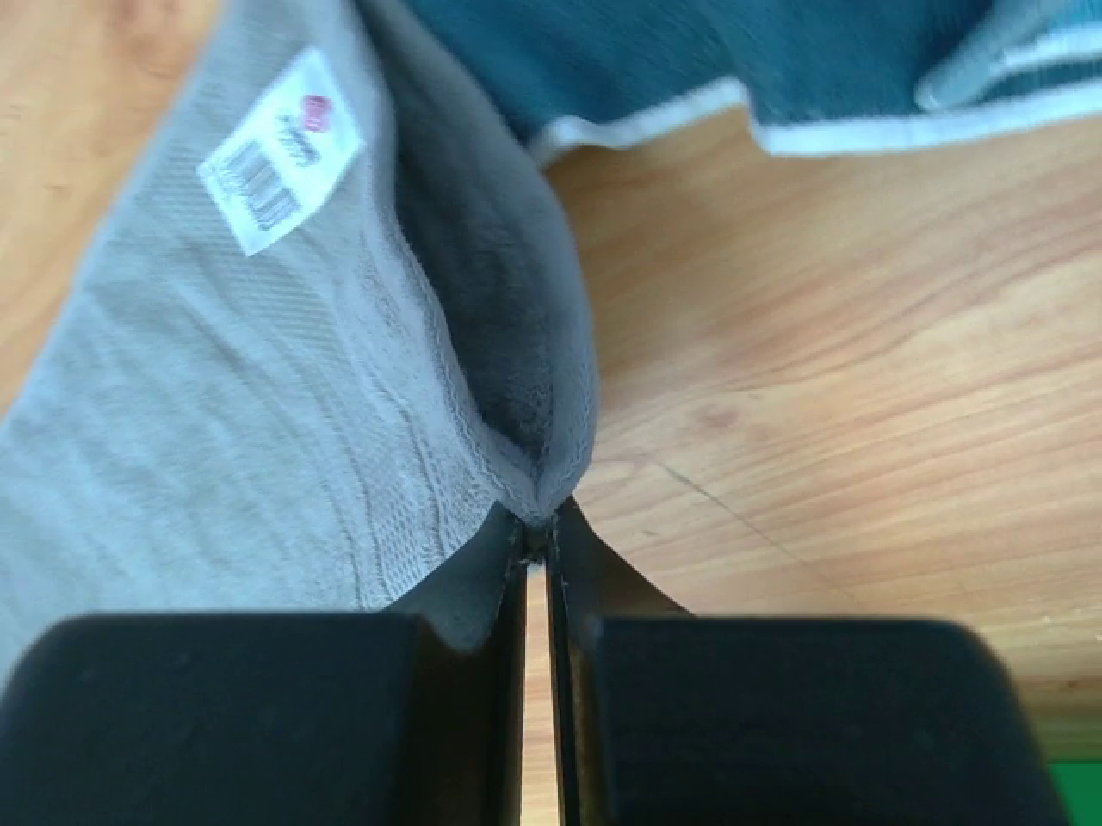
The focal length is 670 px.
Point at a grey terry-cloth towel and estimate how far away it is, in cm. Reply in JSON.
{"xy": [281, 425], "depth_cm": 24.2}
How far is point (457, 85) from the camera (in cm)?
16.0
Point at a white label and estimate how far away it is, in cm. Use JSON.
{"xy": [272, 172], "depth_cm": 20.0}
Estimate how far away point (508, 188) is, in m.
0.162
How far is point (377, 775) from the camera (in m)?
0.030
